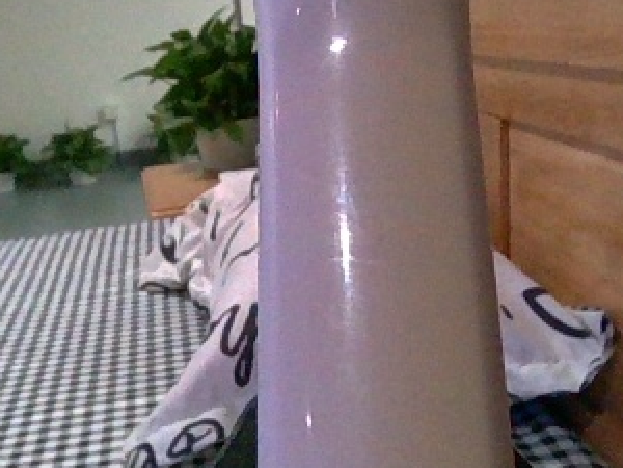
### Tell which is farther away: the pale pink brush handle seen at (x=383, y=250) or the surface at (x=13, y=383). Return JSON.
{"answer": "surface at (x=13, y=383)"}

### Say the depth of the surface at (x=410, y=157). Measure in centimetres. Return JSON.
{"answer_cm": 8.3}

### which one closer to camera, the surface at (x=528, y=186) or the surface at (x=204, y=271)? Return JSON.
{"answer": "surface at (x=528, y=186)"}

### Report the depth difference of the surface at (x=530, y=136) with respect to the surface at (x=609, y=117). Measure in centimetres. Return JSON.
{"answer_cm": 12.3}

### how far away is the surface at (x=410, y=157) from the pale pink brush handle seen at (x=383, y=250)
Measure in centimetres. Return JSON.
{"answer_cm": 1.0}

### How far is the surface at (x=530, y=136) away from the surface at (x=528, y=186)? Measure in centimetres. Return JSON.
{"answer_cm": 4.6}

